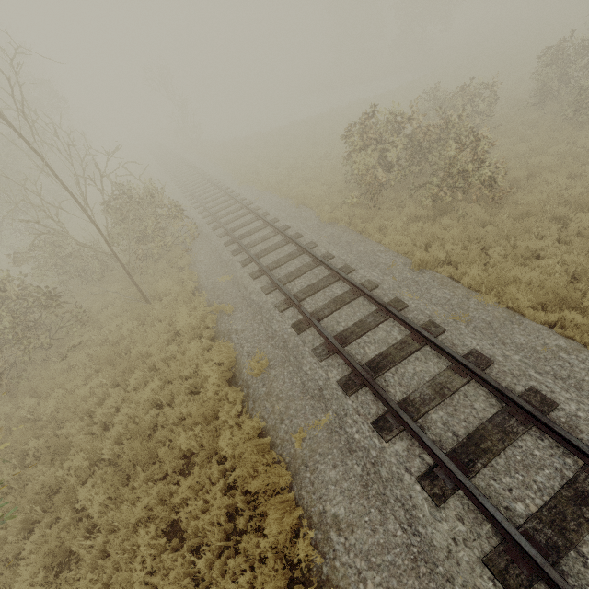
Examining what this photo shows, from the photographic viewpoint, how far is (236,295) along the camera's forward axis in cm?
939

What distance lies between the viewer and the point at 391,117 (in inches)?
417

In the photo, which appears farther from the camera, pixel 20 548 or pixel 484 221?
pixel 484 221

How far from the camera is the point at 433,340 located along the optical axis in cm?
580

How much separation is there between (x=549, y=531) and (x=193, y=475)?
5559 millimetres

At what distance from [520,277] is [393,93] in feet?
91.7

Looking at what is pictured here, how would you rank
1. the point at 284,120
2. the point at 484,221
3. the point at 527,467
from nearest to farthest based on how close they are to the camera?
1. the point at 527,467
2. the point at 484,221
3. the point at 284,120

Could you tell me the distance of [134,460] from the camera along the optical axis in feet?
20.2

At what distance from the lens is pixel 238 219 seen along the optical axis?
541 inches

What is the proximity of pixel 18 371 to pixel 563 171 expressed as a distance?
1914 centimetres

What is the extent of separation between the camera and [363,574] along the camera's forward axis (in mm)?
3877

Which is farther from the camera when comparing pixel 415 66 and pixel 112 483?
pixel 415 66

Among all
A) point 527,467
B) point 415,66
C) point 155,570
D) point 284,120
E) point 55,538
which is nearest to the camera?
point 527,467

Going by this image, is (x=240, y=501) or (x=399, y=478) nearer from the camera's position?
(x=399, y=478)

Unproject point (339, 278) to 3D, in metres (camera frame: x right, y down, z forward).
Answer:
(1.26, -0.46, 8.33)

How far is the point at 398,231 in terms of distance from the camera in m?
10.2

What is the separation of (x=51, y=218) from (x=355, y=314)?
26.5 ft

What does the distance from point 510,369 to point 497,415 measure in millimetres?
1006

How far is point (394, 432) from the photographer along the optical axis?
4883mm

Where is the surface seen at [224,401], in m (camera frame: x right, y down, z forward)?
(-1.61, 2.45, 6.73)
